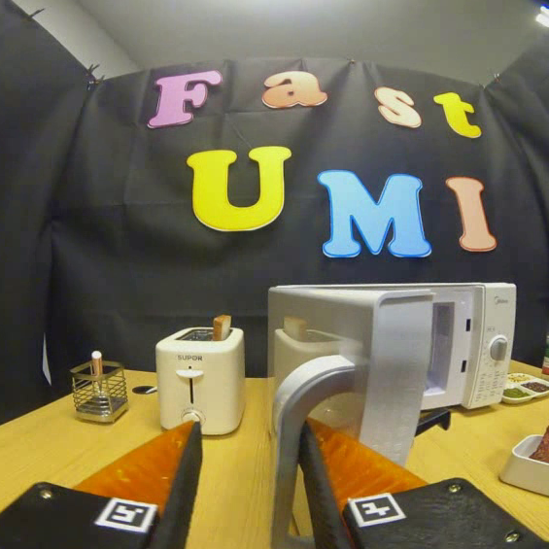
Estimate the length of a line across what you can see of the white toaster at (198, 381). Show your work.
Real size ≈ 12.3 cm
Edge pixels: (157, 381), (243, 381)
Size in the image = 243 - 157 = 86 px
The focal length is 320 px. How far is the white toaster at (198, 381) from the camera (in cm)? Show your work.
Depth = focal length * real size / size in the image = 320 * 12.3 / 86 = 45.8 cm
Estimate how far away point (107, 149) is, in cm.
89.4
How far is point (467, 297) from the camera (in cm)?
38.7
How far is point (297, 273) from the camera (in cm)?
85.7
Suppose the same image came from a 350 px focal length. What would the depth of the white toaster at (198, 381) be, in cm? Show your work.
Depth = focal length * real size / size in the image = 350 * 12.3 / 86 = 50.1 cm
